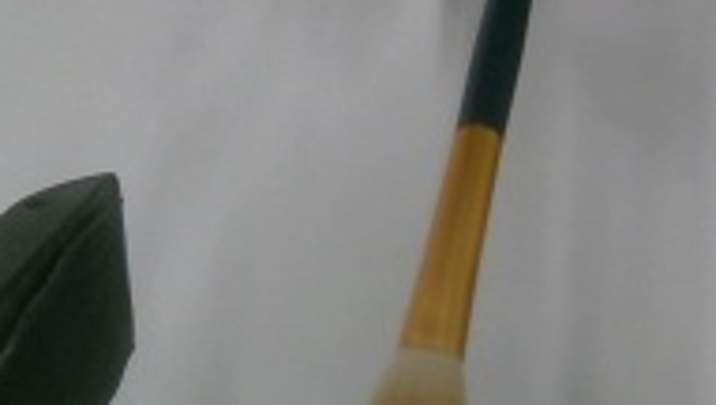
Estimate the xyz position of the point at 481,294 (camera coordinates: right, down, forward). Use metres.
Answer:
(0.031, 0.023, 0.203)

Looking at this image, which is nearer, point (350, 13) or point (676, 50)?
point (350, 13)

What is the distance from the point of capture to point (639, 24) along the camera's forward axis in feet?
0.75

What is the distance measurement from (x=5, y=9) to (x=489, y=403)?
14.8 cm

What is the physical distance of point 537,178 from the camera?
0.21 m

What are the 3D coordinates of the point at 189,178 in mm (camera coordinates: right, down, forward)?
(-40, -6, 191)

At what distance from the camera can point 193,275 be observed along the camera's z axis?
187 mm

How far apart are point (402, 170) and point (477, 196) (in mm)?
94

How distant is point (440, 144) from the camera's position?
20.8cm

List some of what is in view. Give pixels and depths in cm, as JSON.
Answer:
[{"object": "small brush", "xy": [455, 211], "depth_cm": 11.0}]

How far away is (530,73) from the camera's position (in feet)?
0.72

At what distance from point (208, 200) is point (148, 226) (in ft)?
0.05

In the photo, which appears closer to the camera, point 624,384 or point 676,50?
point 624,384

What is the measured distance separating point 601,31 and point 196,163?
0.12 metres

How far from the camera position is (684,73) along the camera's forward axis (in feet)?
0.76

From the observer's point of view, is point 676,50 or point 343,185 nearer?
point 343,185

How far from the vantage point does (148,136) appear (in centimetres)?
19.1

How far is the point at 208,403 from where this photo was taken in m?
0.18
